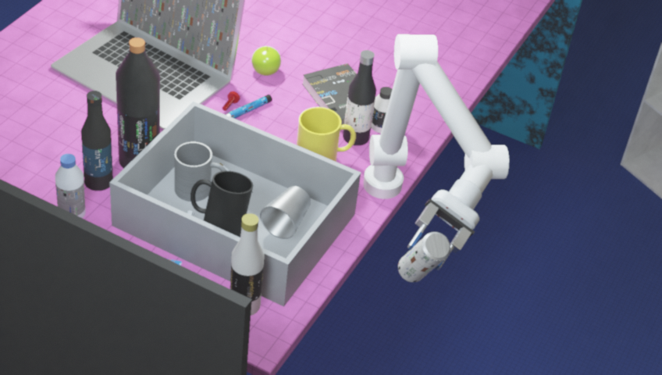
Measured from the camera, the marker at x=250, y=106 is 2.77 m away.
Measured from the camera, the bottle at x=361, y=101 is 2.65 m away.
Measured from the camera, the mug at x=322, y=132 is 2.69 m away.
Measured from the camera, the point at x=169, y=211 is 2.37 m away.
